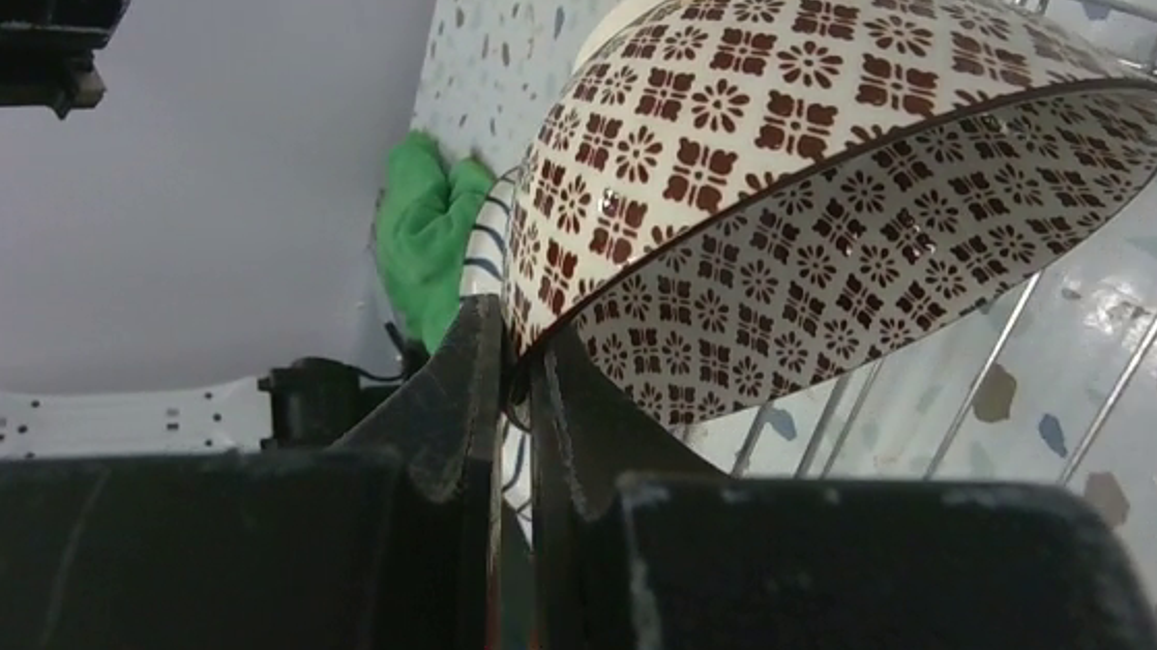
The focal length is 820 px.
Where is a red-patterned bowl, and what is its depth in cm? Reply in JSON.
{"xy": [820, 156], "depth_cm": 8.9}
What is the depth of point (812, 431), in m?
0.318
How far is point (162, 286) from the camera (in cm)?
86.7
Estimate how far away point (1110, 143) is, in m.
0.144
